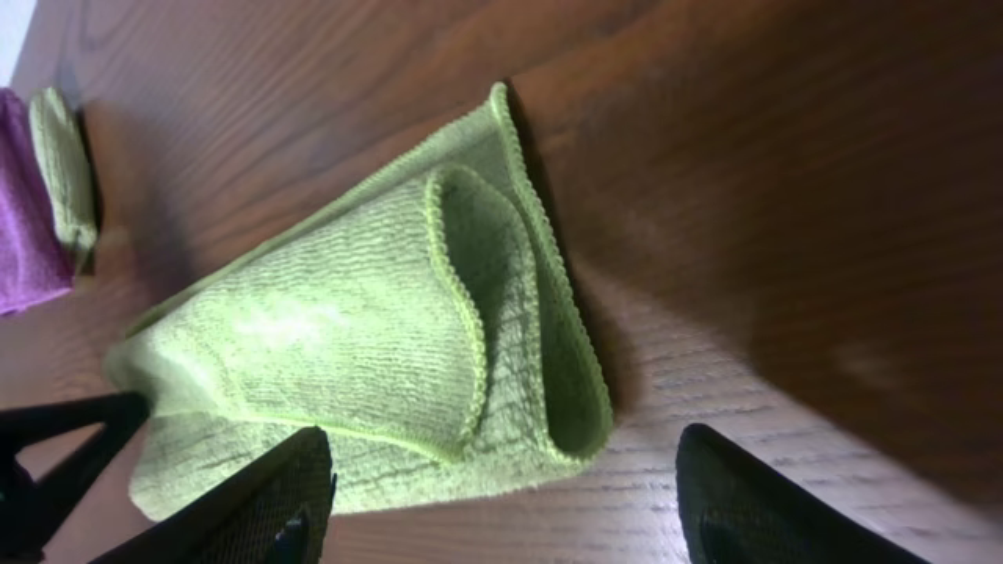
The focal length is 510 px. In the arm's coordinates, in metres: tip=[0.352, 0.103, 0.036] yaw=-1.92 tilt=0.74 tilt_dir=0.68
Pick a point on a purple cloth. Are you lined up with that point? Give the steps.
Purple cloth: pixel (36, 274)
Where the gripper would land if lowered vertically: (604, 406)
Gap right in the picture ≈ -0.437 m
Gap up in the picture ≈ 0.016 m
Picture right, in the arm's axes = (cos(yaw), sin(yaw)) = (cos(-1.92), sin(-1.92)) = (-0.342, -0.940)
Picture up, in the arm's axes = (-sin(yaw), cos(yaw)) = (0.940, -0.342)
Move = gap right × picture right + gap up × picture up = -0.437 × (-0.342, -0.940) + 0.016 × (0.940, -0.342) = (0.164, 0.405) m
Goal = tip + move = (0.352, 0.103) + (0.164, 0.405) = (0.516, 0.508) m
Length of the move = √(0.164² + 0.405²) = 0.437 m
Lined up (within 0.02 m)? 0.437 ≥ 0.02, so no
